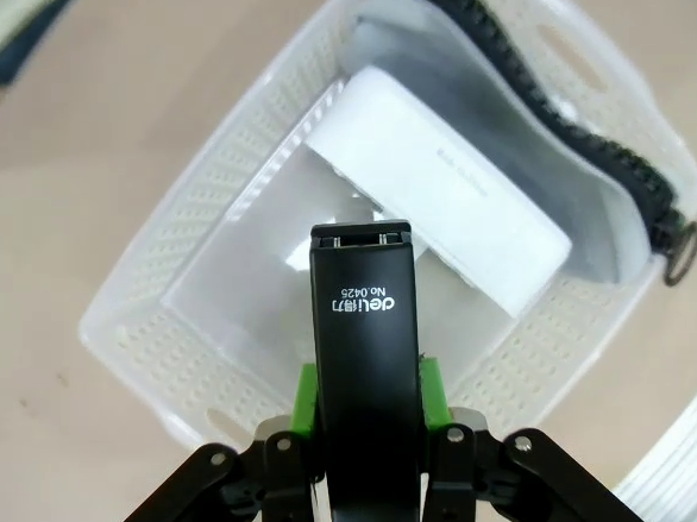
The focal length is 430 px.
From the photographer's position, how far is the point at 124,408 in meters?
0.276

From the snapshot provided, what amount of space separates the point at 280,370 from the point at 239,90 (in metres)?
0.182

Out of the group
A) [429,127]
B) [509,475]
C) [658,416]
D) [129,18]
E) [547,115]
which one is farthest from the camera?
[658,416]

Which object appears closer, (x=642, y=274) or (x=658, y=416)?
(x=642, y=274)

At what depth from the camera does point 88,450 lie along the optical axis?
0.919ft

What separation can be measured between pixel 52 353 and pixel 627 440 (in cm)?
46.9

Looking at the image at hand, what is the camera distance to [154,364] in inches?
8.63

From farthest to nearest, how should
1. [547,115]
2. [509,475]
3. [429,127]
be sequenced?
1. [429,127]
2. [547,115]
3. [509,475]

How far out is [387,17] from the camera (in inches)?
6.72

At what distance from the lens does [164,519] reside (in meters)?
0.077

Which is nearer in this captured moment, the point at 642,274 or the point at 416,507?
the point at 416,507

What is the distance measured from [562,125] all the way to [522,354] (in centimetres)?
14.0

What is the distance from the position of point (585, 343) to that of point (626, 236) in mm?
63

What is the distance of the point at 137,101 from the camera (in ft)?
0.827

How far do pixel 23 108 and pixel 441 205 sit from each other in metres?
0.312

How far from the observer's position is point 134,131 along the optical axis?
25.4cm

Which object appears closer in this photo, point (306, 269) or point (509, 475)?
point (509, 475)

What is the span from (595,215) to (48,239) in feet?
1.130

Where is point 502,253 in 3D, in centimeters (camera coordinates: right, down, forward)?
(7.1, -0.3, 19.0)

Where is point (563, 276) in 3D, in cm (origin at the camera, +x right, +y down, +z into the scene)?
(13.3, 0.9, 24.4)

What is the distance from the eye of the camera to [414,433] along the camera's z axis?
0.116m

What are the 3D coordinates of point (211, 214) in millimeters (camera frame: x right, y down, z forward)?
(-80, -27, 242)

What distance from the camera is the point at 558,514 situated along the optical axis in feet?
0.257
